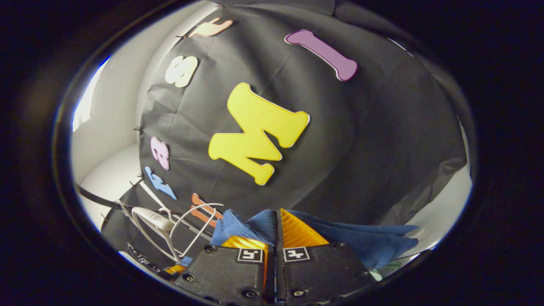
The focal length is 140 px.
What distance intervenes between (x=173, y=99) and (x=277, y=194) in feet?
2.064

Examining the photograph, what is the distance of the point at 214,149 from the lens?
0.461 metres

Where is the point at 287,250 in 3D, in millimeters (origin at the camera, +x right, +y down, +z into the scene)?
(9, 68, 68)

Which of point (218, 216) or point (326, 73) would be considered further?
point (218, 216)

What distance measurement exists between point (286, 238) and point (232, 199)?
21.08 inches

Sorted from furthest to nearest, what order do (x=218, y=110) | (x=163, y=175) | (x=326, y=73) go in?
(x=163, y=175), (x=218, y=110), (x=326, y=73)

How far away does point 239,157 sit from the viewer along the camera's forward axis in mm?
457

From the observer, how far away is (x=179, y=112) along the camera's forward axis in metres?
0.431

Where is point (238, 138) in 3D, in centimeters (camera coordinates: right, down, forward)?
(-11.2, -6.7, 43.0)

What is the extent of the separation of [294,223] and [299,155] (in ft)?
1.088

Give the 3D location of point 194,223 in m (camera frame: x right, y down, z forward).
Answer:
(-0.590, 0.572, 0.784)

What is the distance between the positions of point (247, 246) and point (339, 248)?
66mm

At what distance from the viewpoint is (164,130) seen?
1.560ft

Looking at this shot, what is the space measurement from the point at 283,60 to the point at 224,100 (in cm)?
24.2

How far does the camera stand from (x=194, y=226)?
0.783 meters

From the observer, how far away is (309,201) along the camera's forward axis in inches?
20.28

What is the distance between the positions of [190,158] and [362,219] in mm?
973

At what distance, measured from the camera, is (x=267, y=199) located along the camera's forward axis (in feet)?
1.760

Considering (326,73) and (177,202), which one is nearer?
(326,73)

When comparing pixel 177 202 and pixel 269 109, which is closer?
pixel 269 109

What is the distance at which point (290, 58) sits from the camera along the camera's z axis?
315mm

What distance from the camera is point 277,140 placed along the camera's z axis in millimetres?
416

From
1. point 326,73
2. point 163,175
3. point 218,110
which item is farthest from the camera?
point 163,175
